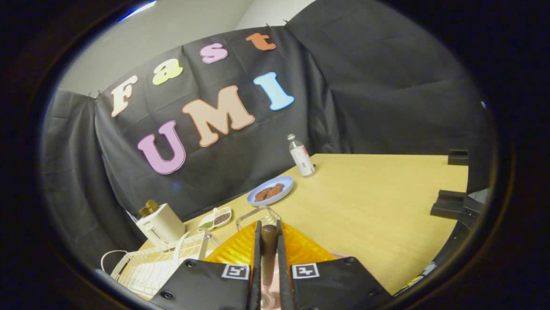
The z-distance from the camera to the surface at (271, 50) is 101 centimetres.
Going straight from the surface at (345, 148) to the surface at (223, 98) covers 93 centimetres.
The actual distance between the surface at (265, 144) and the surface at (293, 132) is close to 20 centimetres.
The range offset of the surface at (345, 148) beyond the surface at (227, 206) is 41 centimetres.
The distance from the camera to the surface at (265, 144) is 97 centimetres.
